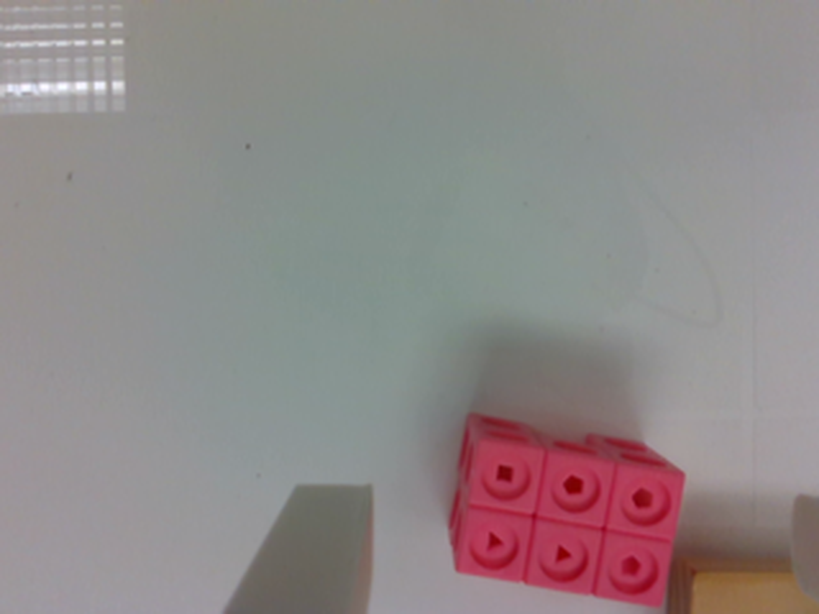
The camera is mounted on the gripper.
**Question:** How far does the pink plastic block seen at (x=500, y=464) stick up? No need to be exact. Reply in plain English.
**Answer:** As it sits, the pink plastic block seen at (x=500, y=464) is 4 cm tall.

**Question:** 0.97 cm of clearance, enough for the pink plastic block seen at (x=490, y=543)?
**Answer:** No

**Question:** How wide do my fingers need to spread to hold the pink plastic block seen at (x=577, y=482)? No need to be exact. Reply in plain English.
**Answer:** The real-world width of the pink plastic block seen at (x=577, y=482) is close to 2 cm.

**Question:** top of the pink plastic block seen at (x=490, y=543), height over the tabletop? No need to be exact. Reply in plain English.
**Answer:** The top of the pink plastic block seen at (x=490, y=543) is 4 cm above the tabletop.

